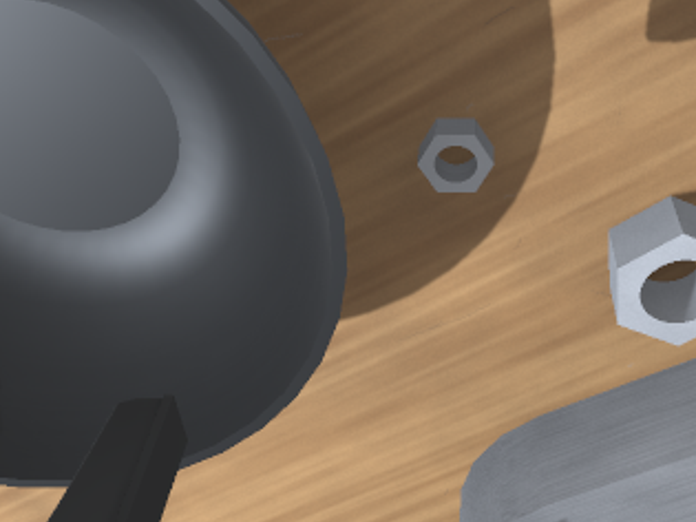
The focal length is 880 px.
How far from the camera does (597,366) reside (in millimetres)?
256

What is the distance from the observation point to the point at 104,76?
0.693 ft

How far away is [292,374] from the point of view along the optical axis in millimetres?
203

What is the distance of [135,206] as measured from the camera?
23.3 centimetres

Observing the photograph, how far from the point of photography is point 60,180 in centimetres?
23.1

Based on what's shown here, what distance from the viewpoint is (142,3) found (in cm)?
19.5

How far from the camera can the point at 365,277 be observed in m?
0.245

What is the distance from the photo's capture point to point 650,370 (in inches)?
10.02
